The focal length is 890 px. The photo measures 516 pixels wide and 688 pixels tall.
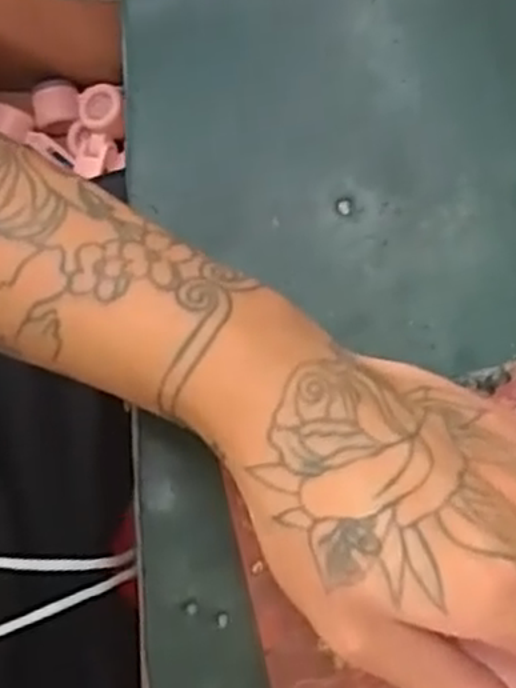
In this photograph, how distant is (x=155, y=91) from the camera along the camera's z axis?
1.272ft

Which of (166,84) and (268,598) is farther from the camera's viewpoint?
(166,84)

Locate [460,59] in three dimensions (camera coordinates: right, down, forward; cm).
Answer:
(9.3, -13.1, 38.7)

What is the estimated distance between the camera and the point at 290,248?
0.386 m

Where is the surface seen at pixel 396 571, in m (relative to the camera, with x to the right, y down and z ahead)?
(0.041, 0.064, 0.264)

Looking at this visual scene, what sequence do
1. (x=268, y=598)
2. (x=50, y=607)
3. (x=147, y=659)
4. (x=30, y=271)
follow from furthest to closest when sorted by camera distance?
(x=50, y=607) > (x=147, y=659) > (x=268, y=598) > (x=30, y=271)

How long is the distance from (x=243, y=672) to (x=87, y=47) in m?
0.792

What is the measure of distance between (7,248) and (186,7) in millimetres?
150

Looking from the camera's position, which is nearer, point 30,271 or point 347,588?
point 347,588

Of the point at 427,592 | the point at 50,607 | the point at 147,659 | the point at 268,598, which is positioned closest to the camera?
the point at 427,592

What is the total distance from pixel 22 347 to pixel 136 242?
5.2 cm

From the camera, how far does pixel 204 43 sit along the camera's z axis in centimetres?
38.5

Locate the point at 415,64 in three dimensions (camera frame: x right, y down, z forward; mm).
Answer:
(72, -129, 390)

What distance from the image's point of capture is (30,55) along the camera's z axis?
1005 millimetres

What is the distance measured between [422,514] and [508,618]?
37 mm

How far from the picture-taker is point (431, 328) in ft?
1.242

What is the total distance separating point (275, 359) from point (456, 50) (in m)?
0.188

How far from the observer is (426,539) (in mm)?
264

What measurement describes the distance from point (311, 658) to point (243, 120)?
0.221m

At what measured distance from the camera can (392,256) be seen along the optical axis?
0.383 meters

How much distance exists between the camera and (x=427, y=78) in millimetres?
390

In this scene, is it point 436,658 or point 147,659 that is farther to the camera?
point 147,659

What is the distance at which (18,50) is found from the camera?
1.001m
